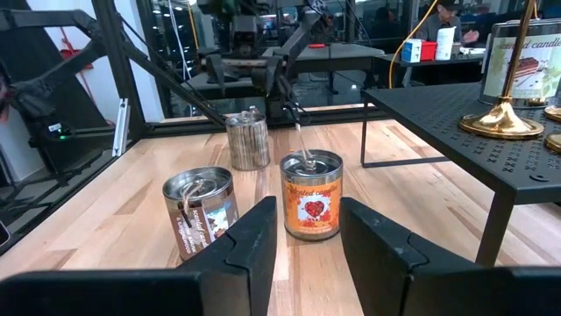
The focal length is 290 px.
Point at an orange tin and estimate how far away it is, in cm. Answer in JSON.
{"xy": [311, 195], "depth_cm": 32.5}
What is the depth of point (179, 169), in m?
0.580
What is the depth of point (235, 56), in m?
0.568
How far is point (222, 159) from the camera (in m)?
0.613
